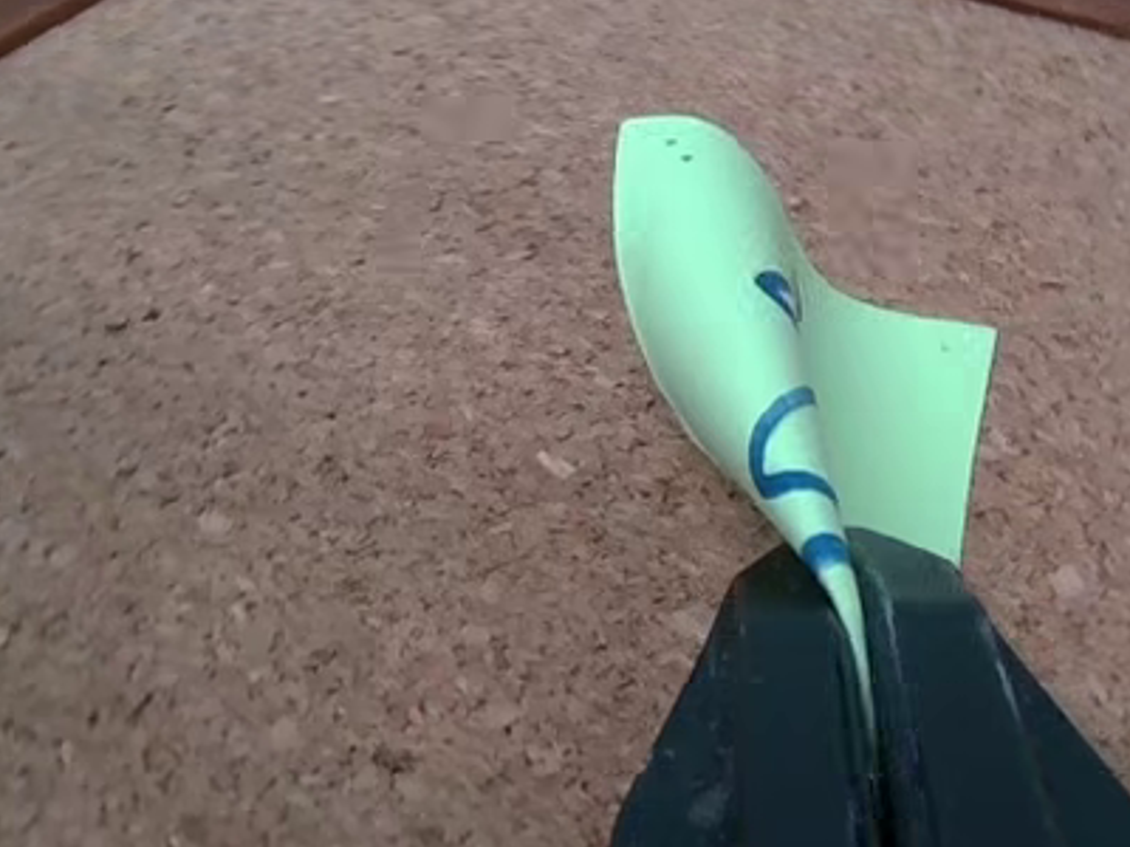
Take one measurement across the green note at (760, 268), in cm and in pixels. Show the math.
Physical size ≈ 5.5 cm
Edge pixels: (652, 117), (959, 547)
Size in pixels = √((959 - 652)² + (547 - 117)²) = 528 px
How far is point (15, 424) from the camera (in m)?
0.123
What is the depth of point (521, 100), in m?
0.160
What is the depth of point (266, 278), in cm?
13.7
